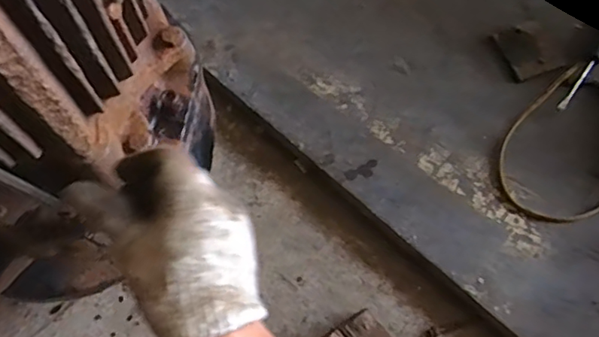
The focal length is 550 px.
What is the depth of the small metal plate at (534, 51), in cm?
69.6
